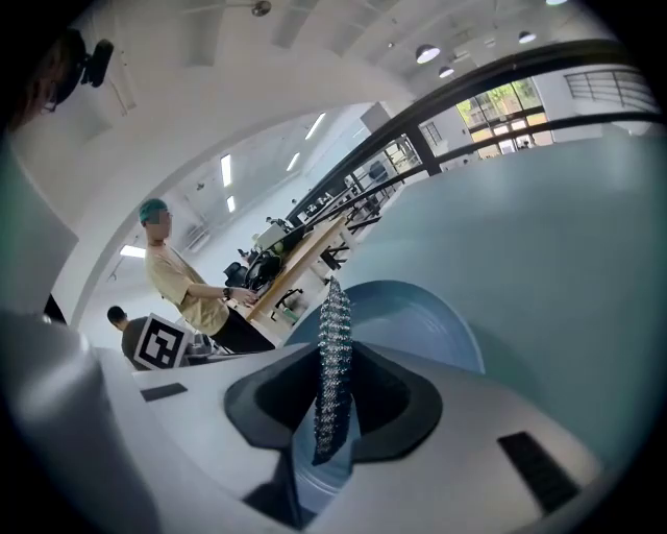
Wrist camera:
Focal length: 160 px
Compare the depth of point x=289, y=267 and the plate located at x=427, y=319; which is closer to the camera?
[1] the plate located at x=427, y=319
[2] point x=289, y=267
[1] the plate located at x=427, y=319
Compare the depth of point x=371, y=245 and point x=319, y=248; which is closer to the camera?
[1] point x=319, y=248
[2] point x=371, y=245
[2] point x=371, y=245
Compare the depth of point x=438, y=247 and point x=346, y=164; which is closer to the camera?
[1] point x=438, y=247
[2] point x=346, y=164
[1] point x=438, y=247
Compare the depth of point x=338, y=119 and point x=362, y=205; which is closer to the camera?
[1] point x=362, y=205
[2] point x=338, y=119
[1] point x=362, y=205
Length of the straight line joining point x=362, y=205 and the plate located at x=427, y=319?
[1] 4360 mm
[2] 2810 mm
[2] 2810 mm
